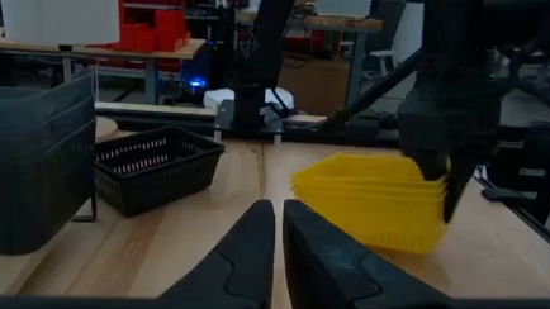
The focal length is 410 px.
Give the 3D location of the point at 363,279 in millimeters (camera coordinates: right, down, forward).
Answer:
(14, 20, 67)

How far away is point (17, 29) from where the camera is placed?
559 mm

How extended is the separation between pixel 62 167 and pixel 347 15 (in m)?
2.092

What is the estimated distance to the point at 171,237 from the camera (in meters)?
0.441

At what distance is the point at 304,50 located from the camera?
2.716 meters

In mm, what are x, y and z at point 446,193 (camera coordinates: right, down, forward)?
(158, 36, 390)

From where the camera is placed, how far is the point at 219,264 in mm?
69

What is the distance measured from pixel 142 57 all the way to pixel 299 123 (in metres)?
1.562

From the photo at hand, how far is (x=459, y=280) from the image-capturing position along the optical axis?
419mm

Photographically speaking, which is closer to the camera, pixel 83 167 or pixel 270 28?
pixel 83 167

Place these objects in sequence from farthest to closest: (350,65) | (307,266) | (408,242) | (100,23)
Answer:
(350,65) > (100,23) > (408,242) > (307,266)

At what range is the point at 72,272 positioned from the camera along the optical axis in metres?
0.367

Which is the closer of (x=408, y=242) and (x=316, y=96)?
(x=408, y=242)

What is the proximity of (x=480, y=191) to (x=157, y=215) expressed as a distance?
1.522ft

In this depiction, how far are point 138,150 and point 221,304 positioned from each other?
55.1 cm

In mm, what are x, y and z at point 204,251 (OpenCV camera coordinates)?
(-73, 100, 420)

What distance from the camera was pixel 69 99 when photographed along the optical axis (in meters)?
0.366

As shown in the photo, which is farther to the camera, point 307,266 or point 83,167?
point 83,167

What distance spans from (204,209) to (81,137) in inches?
6.77

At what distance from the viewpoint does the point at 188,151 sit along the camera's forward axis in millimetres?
586

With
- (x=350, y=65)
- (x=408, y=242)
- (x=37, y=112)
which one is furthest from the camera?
(x=350, y=65)

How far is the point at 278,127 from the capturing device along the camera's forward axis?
2.555 feet

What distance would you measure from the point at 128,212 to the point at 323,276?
0.433 m
